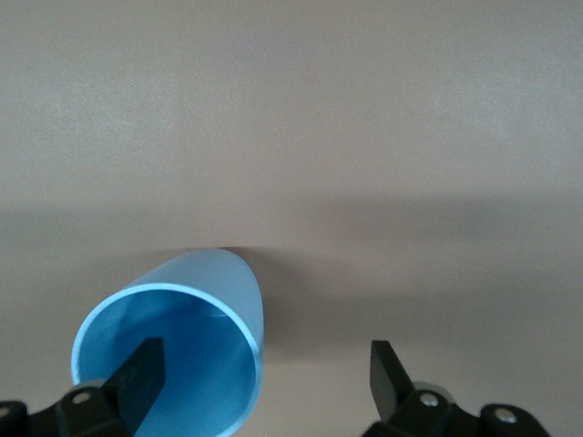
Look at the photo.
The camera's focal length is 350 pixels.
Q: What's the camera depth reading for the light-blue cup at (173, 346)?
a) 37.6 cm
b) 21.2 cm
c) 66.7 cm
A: b) 21.2 cm
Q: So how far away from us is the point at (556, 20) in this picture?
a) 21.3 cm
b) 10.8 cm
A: a) 21.3 cm
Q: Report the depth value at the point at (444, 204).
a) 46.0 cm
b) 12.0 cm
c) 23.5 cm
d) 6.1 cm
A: c) 23.5 cm
